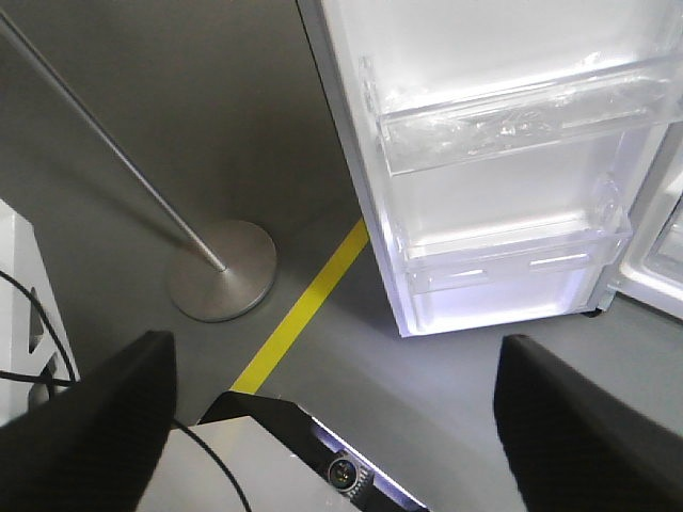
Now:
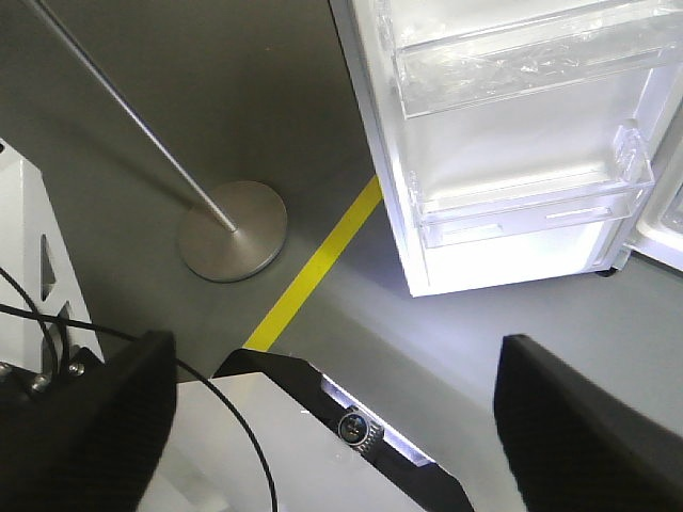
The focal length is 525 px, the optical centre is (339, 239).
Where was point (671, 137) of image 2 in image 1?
[648, 188]
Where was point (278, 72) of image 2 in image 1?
[268, 113]
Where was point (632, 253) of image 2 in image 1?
[616, 294]
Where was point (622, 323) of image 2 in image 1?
[609, 364]
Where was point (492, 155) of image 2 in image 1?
[476, 204]
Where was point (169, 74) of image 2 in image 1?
[161, 114]
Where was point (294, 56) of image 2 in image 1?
[284, 97]
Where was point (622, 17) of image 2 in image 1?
[595, 83]
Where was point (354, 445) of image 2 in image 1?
[344, 491]
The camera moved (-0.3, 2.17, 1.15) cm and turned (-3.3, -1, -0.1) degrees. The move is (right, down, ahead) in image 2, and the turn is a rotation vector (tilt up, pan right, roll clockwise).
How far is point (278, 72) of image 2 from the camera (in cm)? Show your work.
Same point in image 1: (268, 113)
Lens distortion: small
Corrected for the turn = (268, 113) rotated by (3.3, 1, 0.1) degrees = (277, 81)
Shift in y = 81 - 72 = 9 px, too small to triangulate
Depth ≈ 155.9 cm
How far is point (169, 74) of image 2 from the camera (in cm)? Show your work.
Same point in image 1: (161, 114)
Lens distortion: small
Corrected for the turn = (161, 114) rotated by (3.3, 1, 0.1) degrees = (169, 82)
Shift in y = 82 - 74 = 8 px, too small to triangulate
Depth ≈ 168.9 cm
